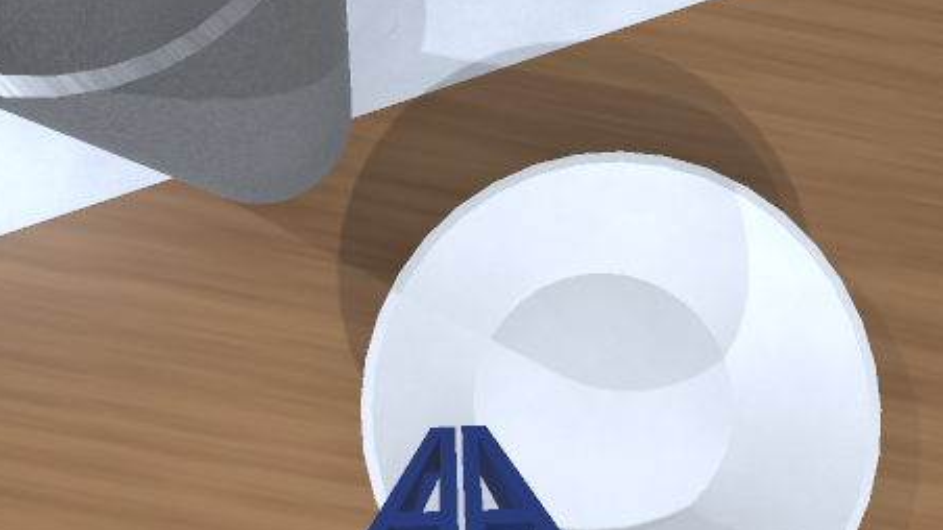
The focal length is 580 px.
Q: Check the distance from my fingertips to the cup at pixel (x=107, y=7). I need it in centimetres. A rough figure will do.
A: 14 cm
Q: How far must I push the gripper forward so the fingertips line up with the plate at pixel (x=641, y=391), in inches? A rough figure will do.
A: 3 in
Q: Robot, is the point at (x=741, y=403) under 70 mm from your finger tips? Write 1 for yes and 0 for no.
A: 0
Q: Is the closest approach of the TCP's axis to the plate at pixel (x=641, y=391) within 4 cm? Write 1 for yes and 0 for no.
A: 0
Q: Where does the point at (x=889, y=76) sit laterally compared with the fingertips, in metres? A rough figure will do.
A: right: 0.14 m
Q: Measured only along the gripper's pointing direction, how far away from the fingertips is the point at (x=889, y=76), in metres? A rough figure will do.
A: 0.13 m
